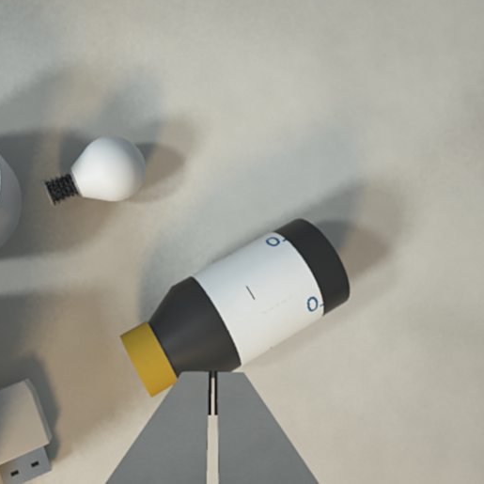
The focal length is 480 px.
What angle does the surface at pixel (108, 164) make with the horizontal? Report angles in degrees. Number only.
10
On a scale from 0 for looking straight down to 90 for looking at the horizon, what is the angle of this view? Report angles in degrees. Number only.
16
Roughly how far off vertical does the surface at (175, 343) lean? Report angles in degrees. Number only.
61
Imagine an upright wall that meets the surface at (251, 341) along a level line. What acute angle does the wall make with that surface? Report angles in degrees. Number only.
57
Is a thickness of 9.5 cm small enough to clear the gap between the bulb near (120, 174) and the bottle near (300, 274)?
No.
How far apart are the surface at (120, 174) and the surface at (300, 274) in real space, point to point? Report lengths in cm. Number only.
9.0
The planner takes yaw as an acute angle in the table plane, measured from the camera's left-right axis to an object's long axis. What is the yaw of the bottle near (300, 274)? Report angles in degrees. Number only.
29
